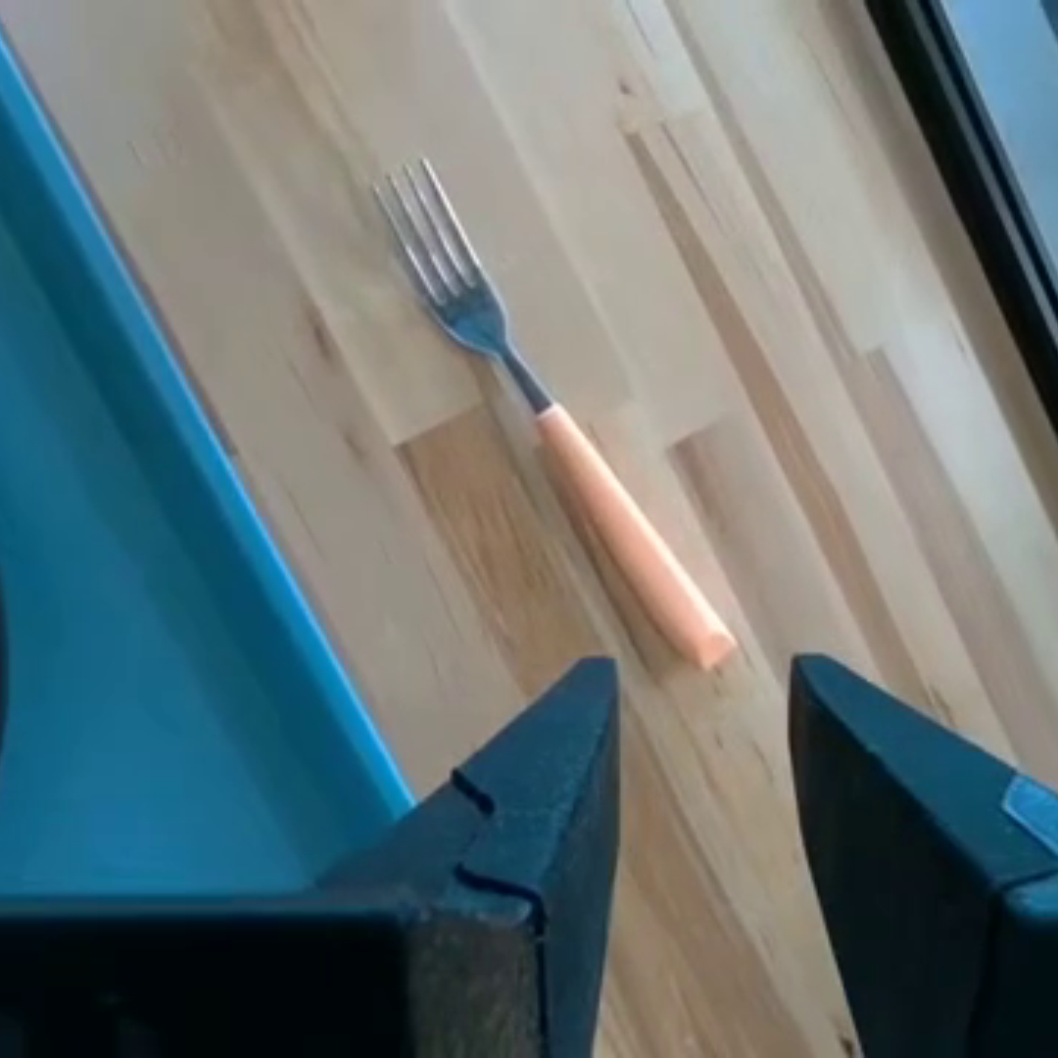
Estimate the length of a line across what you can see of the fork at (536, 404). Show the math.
True size ~ 20.8 cm
Edge pixels: (389, 174), (706, 669)
Size in the image = sqrt((706 - 389)**2 + (669 - 174)**2) = 588 px
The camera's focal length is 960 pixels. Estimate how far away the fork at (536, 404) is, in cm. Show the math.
Distance from the camera = focal length * true size / size in the image = 960 * 20.8 / 588 = 34.0 cm
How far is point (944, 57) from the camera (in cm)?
41.6
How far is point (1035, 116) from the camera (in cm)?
163.7
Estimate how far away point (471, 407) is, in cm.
33.5
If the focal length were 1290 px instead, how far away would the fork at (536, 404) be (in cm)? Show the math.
Distance from the camera = focal length * true size / size in the image = 1290 * 20.8 / 588 = 45.6 cm
